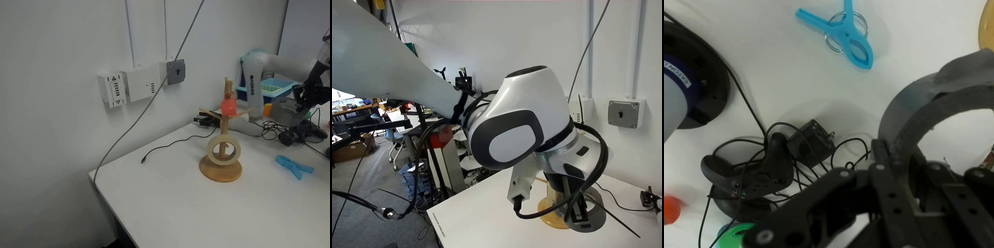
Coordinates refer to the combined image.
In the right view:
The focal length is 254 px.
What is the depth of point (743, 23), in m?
0.327
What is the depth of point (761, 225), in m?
0.089
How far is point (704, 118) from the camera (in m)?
0.386
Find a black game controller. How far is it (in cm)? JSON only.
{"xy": [760, 180], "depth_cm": 42.3}
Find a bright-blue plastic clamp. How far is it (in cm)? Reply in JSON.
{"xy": [845, 32], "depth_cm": 32.7}
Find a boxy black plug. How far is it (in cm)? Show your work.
Position in the image: (810, 143)
Edges: (794, 157), (827, 132)
Size in pixels = √((827 - 794)² + (157 - 132)²) = 41 px
Actual size ≈ 6.7 cm
Distance from the camera = focal length · actual size / size in pixels = 254 · 6.7 / 41 = 41.5 cm
